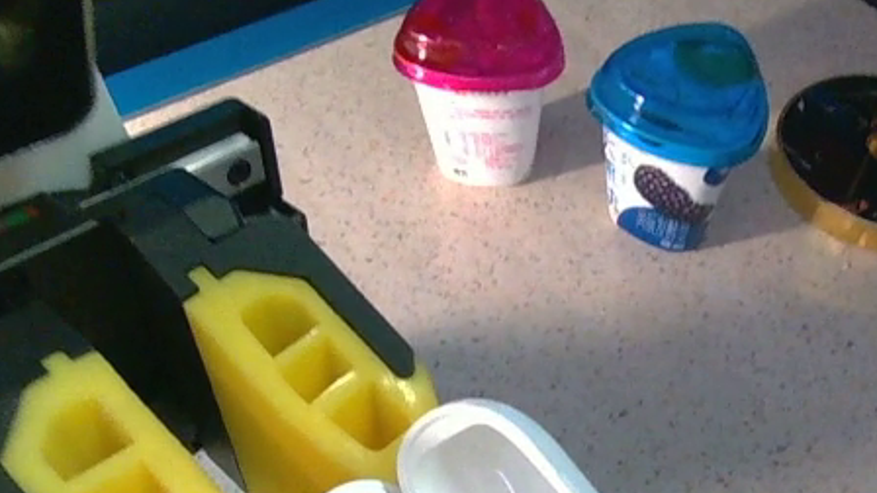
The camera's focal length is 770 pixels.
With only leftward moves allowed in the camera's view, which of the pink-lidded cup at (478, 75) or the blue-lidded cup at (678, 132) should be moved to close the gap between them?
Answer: the blue-lidded cup
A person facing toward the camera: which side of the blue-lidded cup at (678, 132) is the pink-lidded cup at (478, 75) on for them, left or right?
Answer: right
